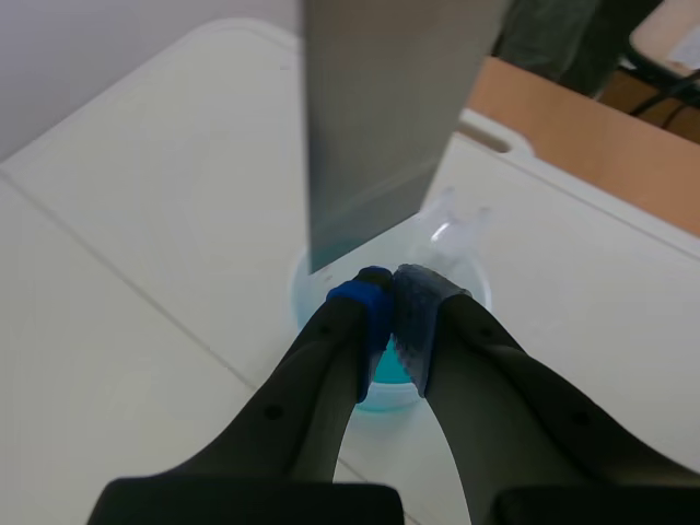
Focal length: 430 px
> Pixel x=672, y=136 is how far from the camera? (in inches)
~26 in
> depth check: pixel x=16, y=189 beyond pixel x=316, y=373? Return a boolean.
True
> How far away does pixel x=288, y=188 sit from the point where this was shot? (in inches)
~14 in
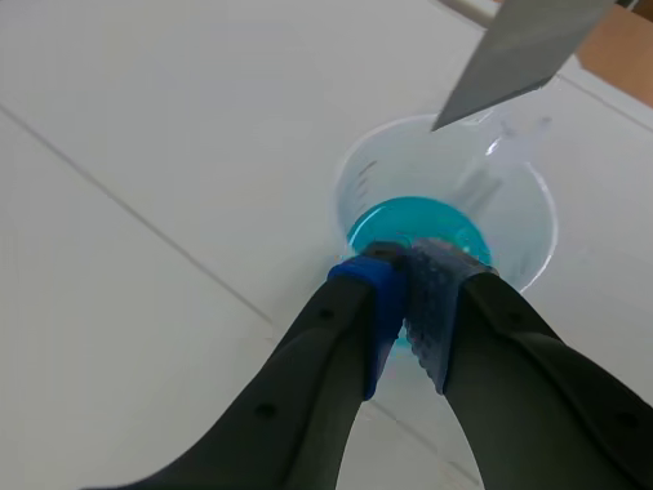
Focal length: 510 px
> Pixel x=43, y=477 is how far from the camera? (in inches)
~10 in
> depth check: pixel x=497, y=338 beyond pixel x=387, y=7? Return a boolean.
False
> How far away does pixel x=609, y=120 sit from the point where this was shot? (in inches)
~13 in
